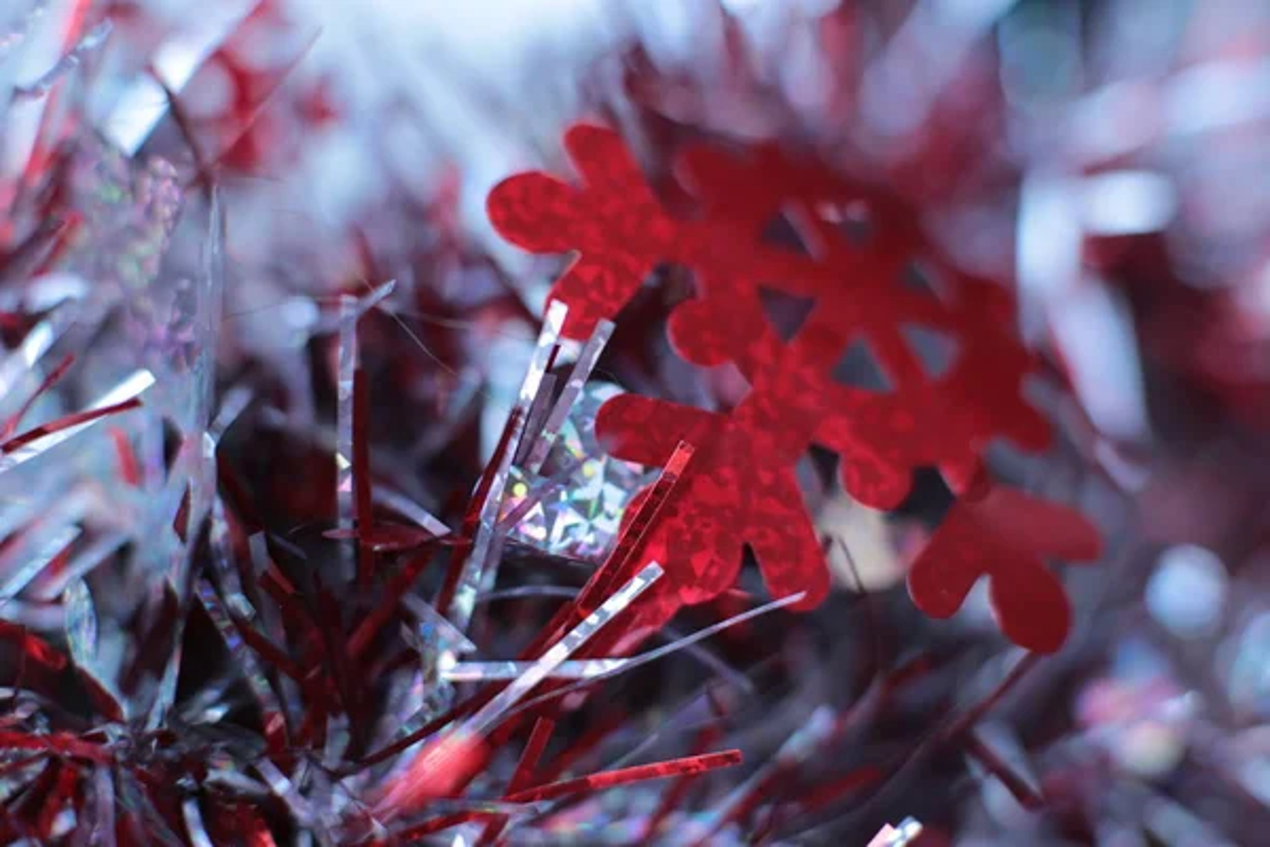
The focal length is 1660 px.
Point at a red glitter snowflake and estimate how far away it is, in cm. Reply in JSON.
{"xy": [803, 373], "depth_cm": 8.7}
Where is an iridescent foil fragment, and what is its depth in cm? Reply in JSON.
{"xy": [498, 481], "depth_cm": 8.4}
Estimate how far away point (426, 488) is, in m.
0.091
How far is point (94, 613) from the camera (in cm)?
8.8
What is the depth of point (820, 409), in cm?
8.7
